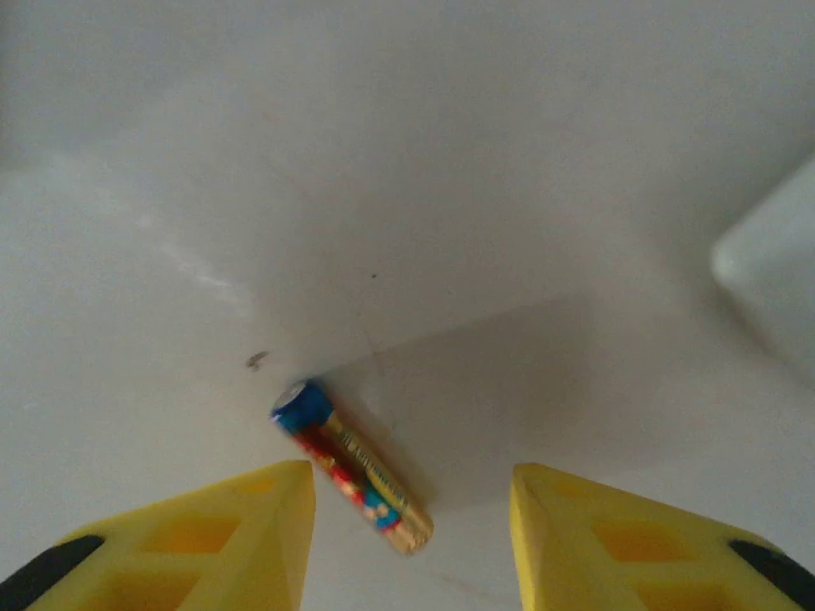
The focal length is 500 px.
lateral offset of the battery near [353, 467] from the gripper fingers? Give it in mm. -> 11 to the left
